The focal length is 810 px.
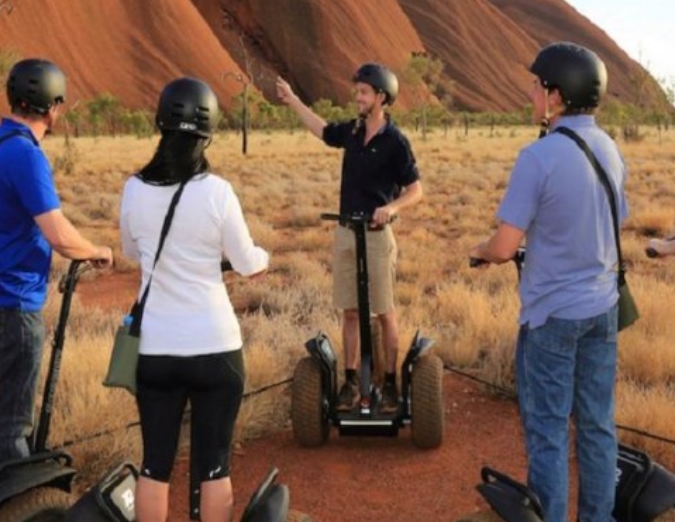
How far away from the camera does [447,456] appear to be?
17.4 feet

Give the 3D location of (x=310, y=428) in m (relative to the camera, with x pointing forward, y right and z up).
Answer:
(5.33, -0.17, -1.09)

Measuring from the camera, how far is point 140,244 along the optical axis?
291cm

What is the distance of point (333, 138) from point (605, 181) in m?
2.97

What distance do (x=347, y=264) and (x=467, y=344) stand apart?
2334mm

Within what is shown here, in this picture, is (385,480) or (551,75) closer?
(551,75)

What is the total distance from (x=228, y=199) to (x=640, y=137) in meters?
43.8

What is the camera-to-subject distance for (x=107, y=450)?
5175mm

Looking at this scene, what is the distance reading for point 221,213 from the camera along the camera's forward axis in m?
2.83

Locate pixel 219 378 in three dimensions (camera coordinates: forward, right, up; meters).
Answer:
(2.87, -0.42, -0.42)

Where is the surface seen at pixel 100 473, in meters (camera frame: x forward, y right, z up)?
(5.08, -1.47, -1.32)

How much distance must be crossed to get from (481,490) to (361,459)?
7.32 feet

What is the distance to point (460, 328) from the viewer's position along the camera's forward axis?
8.17 metres

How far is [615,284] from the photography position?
310cm

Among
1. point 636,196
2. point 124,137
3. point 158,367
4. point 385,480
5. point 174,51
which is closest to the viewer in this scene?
point 158,367

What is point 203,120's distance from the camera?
289 centimetres

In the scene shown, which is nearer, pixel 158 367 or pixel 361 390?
pixel 158 367

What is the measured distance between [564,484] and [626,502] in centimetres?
42

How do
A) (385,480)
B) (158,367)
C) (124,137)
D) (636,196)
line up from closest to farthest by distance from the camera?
1. (158,367)
2. (385,480)
3. (636,196)
4. (124,137)

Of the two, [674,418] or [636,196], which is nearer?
[674,418]

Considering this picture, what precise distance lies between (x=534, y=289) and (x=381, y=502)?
215 cm

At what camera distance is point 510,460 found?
525 cm

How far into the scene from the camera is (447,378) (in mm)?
6893
